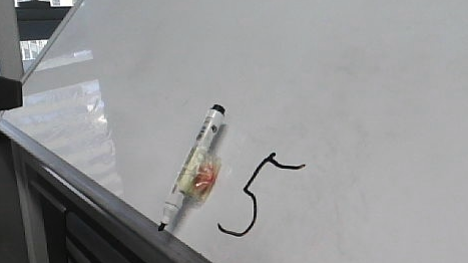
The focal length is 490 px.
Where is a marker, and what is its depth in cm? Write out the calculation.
Pixel: (213, 120)
Edges: (159, 230), (221, 106)
Apparent size = √((221 - 159)² + (230 - 106)²) = 139 px
True size ≈ 13.5 cm
Depth = focal length × true size / apparent size = 490 × 13.5 / 139 = 47.6 cm
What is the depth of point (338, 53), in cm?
44.0
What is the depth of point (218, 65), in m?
0.544
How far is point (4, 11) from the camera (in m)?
0.835
